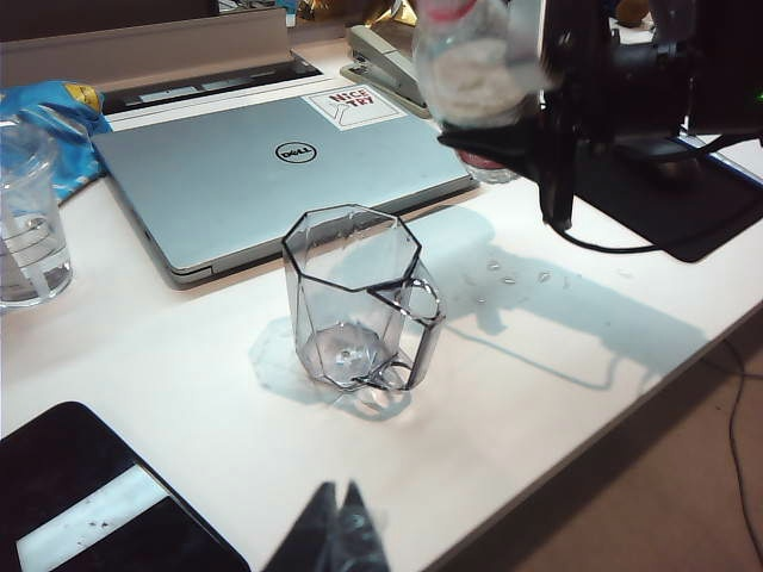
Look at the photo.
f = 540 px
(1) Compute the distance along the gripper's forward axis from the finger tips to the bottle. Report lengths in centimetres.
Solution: 27.0 centimetres
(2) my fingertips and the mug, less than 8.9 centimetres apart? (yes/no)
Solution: No
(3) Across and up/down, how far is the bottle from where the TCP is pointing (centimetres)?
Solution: 5.3 centimetres right; 4.0 centimetres up
